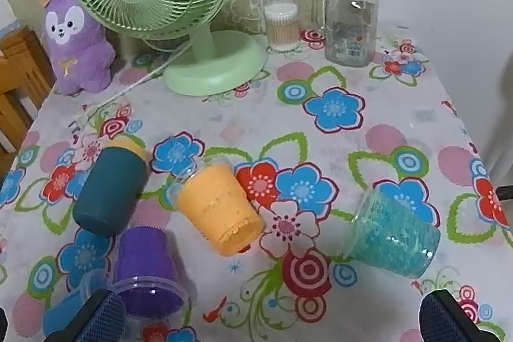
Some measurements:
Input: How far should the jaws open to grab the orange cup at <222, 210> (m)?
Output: 0.060 meters
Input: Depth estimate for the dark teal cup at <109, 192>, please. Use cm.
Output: 37.3 centimeters
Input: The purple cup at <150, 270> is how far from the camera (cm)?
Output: 29.4 centimeters
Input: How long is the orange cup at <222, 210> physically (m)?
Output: 0.090 meters
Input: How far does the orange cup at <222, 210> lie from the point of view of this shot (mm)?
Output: 332 millimeters
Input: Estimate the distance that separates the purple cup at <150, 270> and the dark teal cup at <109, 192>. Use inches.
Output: 5.1 inches
